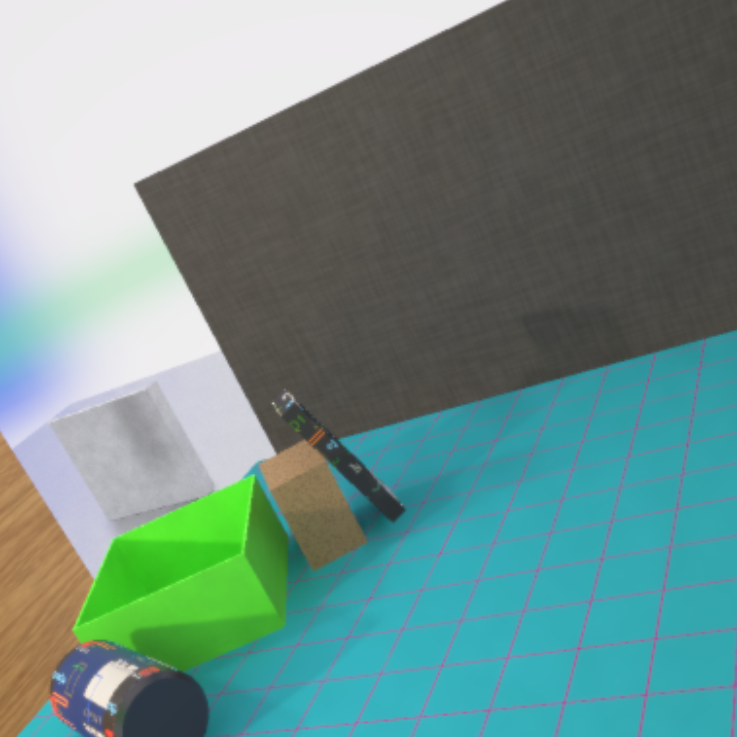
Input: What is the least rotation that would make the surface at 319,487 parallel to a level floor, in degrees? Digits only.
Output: 90
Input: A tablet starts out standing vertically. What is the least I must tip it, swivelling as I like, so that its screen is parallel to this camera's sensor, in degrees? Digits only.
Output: 15
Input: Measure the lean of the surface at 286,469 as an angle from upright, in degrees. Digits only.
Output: 89
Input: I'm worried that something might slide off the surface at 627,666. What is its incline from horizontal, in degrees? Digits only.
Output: 0
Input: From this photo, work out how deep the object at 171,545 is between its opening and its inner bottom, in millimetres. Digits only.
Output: 66
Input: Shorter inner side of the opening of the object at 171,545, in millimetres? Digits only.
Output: 138
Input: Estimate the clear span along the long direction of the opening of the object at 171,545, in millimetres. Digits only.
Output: 155
